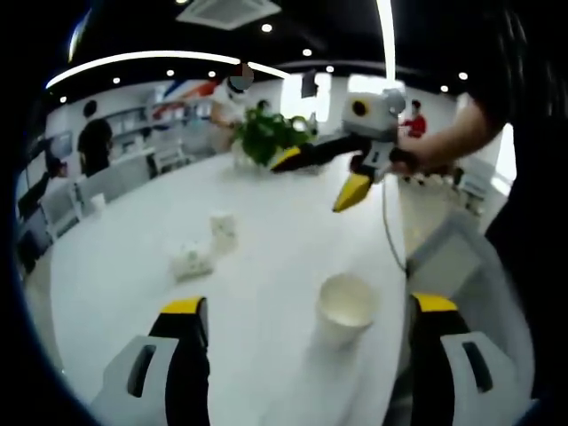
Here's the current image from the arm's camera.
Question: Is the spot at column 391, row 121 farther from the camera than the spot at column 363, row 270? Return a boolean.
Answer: False

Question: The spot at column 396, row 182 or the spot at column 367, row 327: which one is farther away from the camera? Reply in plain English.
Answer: The spot at column 396, row 182 is further away.

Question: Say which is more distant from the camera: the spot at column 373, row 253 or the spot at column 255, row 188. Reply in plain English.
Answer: That's the spot at column 255, row 188.

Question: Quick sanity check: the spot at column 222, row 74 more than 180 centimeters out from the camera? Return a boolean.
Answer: True

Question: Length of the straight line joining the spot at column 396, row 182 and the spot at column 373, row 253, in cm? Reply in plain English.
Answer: That's roughly 64.8 centimeters.

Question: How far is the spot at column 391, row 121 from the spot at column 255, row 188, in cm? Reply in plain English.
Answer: ~58.8 centimeters

